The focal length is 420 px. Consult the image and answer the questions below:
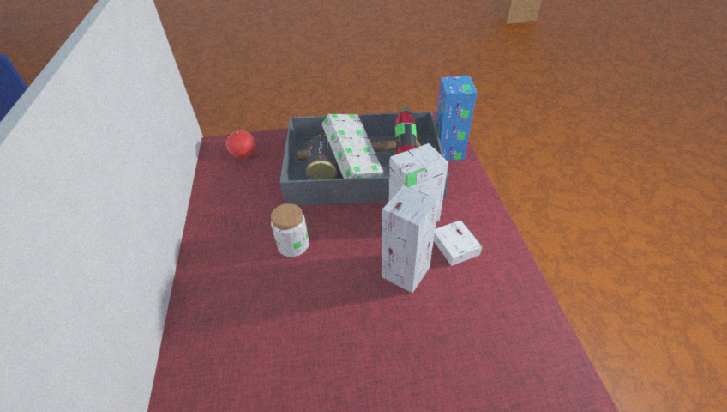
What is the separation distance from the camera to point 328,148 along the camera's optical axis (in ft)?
3.352

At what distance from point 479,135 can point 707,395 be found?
1584mm

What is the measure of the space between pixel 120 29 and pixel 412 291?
0.721 meters

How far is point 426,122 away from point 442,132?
12.5cm

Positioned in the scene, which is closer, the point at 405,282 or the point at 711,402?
the point at 405,282

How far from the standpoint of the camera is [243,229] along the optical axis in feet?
3.075

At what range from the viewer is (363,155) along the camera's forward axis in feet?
3.276

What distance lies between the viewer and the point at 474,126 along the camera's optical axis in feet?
8.367

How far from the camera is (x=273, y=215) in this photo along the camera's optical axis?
0.826m

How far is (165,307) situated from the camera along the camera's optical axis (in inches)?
31.02

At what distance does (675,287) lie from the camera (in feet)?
5.642

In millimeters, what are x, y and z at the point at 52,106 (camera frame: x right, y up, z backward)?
(-393, 126, -527)

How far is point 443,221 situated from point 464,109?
0.890ft

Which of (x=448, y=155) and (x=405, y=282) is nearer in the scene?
(x=405, y=282)

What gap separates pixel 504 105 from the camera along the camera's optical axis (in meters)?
2.708

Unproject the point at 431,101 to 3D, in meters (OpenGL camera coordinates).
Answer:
(0.452, 0.690, -2.761)

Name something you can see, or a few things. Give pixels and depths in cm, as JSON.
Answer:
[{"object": "box", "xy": [454, 115], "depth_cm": 98.9}, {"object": "bottle", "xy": [405, 130], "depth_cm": 98.4}, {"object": "jar", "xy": [290, 230], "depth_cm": 82.0}]

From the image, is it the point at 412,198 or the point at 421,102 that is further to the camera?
the point at 421,102
